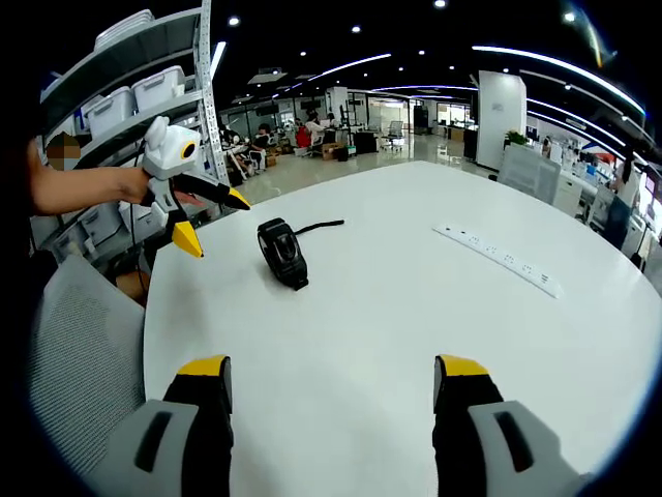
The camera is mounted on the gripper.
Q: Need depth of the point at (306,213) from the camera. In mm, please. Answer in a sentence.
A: The camera is separated from the point at (306,213) by 527 mm.
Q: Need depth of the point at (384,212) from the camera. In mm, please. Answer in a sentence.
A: The camera is separated from the point at (384,212) by 492 mm.
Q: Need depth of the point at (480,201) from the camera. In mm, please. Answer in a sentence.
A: The camera is separated from the point at (480,201) by 529 mm.
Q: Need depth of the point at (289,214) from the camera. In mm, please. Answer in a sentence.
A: The camera is separated from the point at (289,214) by 532 mm.
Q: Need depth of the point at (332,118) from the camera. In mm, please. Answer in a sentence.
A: The camera is separated from the point at (332,118) by 4878 mm.
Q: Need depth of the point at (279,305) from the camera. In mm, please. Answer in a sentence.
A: The camera is separated from the point at (279,305) by 290 mm.
